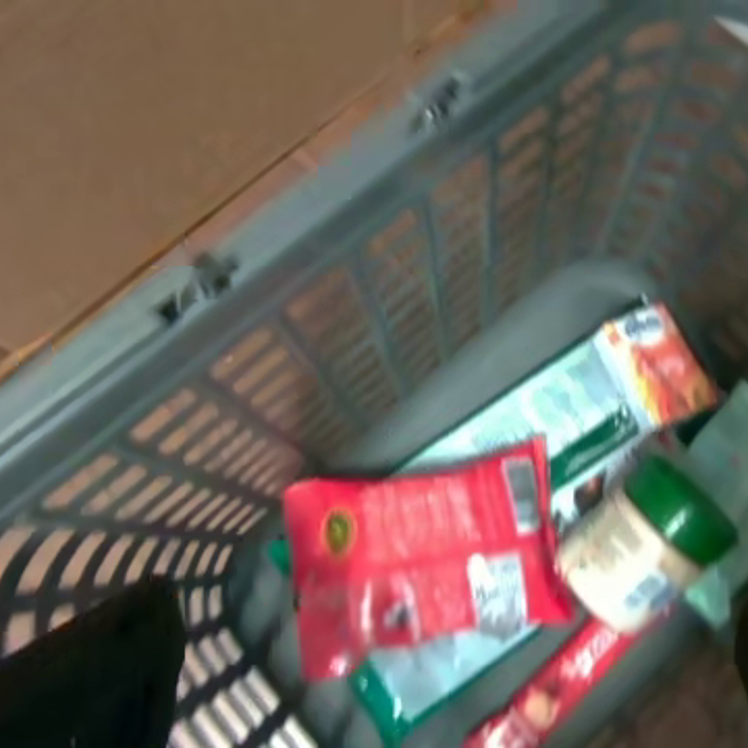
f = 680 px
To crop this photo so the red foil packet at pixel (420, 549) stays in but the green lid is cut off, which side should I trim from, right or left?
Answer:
Right.
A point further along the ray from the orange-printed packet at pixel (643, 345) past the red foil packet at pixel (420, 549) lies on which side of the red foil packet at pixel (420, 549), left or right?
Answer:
Left.
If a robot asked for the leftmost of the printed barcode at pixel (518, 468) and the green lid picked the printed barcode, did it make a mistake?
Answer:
No.
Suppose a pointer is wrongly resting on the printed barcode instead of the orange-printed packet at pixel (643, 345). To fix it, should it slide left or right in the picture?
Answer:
Right.
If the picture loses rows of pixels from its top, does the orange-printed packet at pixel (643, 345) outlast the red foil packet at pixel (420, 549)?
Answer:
No.
